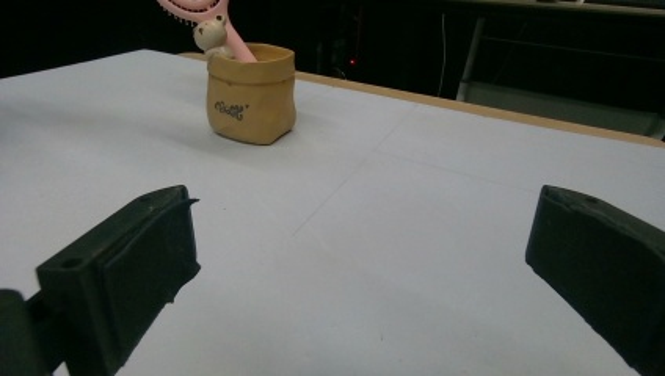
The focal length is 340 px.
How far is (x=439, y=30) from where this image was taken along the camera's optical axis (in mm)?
1571

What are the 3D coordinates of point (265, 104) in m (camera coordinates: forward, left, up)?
(0.298, 0.058, 0.073)

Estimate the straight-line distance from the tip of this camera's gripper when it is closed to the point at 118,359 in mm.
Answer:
74

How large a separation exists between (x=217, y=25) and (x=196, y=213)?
16.0 centimetres

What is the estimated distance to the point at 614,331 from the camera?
68mm

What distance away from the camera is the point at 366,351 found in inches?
6.04

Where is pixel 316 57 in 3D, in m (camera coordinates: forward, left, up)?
(1.663, 0.077, 0.639)

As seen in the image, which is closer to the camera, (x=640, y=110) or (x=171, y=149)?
(x=171, y=149)

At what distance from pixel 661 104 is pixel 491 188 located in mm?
1545

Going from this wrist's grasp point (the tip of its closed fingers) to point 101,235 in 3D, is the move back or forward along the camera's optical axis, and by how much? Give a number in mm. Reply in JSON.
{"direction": "back", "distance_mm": 50}

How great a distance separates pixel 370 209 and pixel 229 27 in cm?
20.0

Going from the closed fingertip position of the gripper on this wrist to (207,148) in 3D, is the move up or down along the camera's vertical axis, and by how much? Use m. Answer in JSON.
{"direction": "up", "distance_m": 0.043}

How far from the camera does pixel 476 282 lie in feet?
0.619

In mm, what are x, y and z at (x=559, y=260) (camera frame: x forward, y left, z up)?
(80, -53, -17)

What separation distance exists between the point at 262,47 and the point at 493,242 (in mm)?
267

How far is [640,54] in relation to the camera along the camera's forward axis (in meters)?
1.255

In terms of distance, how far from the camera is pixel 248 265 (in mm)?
194

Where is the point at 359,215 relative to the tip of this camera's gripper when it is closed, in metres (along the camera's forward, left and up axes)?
(0.123, -0.010, -0.013)

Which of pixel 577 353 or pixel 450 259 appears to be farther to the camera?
pixel 450 259

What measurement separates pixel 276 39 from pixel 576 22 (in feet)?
3.596

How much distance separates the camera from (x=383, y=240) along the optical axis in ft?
0.705

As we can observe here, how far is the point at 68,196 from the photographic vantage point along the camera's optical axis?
243 millimetres

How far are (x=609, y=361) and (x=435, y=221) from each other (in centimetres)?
11.1

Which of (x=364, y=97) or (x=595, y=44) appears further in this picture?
(x=595, y=44)

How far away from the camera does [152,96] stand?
42.2 cm

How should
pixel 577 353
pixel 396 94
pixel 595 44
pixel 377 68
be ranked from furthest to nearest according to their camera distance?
pixel 377 68 > pixel 595 44 > pixel 396 94 > pixel 577 353

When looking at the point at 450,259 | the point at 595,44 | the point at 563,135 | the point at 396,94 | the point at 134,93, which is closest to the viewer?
the point at 450,259
